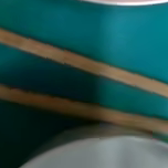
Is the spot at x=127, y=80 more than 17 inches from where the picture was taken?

no

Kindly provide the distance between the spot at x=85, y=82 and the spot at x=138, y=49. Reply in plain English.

My estimate is 1.3 inches.

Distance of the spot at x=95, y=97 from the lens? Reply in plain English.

Maybe 7.4 inches.

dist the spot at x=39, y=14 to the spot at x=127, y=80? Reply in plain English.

Close to 2.2 inches.

